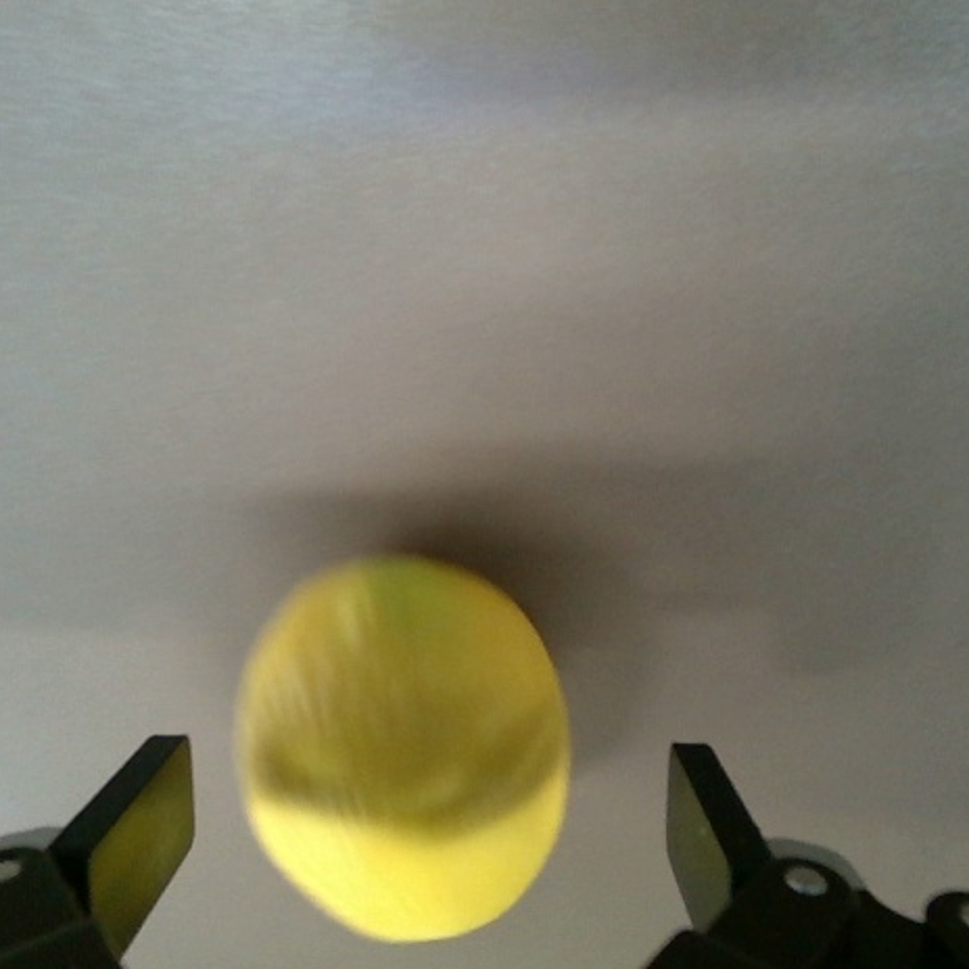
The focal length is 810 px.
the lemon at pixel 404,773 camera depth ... 5 in
